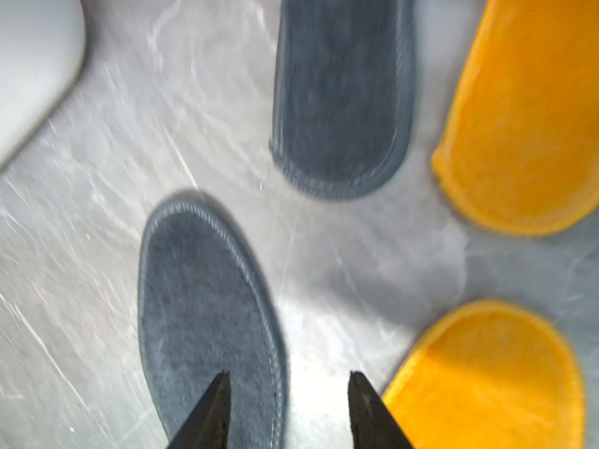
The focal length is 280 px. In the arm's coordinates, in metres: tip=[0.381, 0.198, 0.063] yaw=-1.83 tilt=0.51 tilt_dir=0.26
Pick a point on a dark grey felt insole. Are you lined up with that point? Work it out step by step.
Dark grey felt insole: pixel (208, 327)
Where the gripper would land: (315, 336)
Offset right in the picture ≈ -0.059 m
Offset up in the picture ≈ -0.001 m
Picture right, in the arm's axes = (cos(yaw), sin(yaw)) = (cos(-1.83), sin(-1.83)) = (-0.256, -0.967)
Picture up, in the arm's axes = (-sin(yaw), cos(yaw)) = (0.967, -0.256)
Move = offset right × picture right + offset up × picture up = -0.059 × (-0.256, -0.967) + (-0.001) × (0.967, -0.256) = (0.014, 0.057) m
New position = tip + move = (0.381, 0.198) + (0.014, 0.057) = (0.395, 0.255) m
Length of the move = √(0.014² + 0.057²) = 0.059 m
Lined up (within 0.02 m)? 0.059 ≥ 0.02, so no
